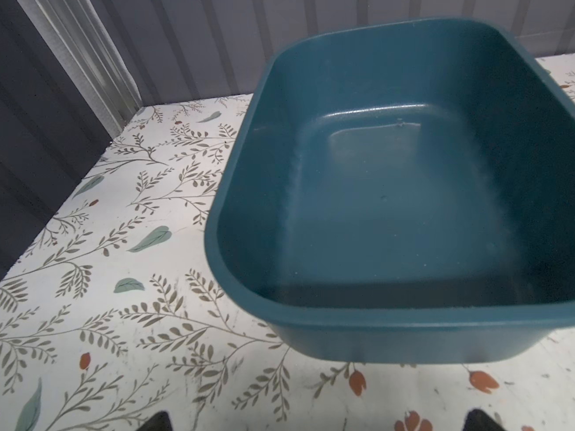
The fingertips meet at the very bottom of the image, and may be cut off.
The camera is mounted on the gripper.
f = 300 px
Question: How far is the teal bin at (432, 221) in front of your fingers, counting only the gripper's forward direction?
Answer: 11.6 centimeters

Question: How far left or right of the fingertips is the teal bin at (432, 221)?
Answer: right 7.5 centimeters

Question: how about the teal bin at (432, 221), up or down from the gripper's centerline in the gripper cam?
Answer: up

